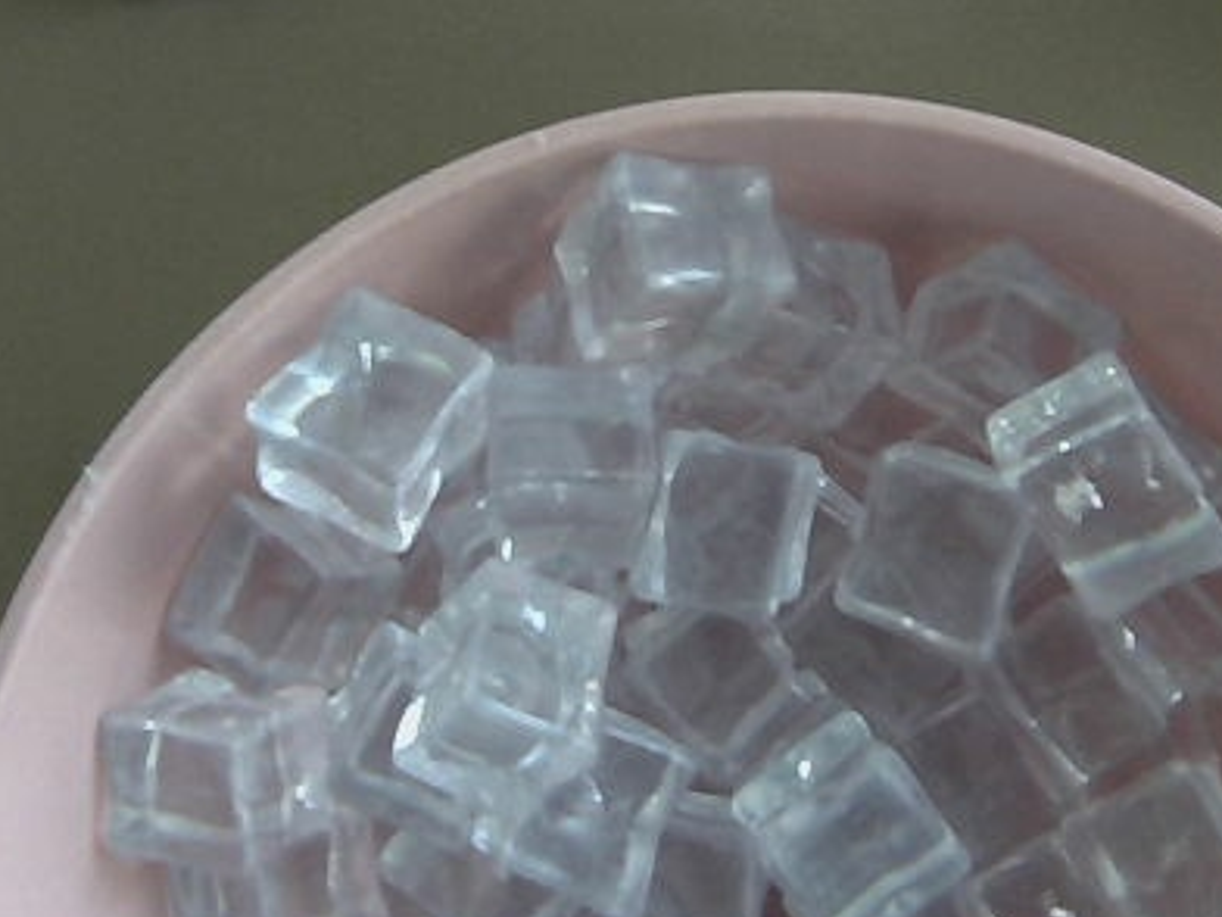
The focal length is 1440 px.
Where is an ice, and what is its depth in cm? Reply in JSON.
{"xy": [1126, 522], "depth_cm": 19.3}
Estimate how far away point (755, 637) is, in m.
0.207
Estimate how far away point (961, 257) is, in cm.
19.8
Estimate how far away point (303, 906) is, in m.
0.206
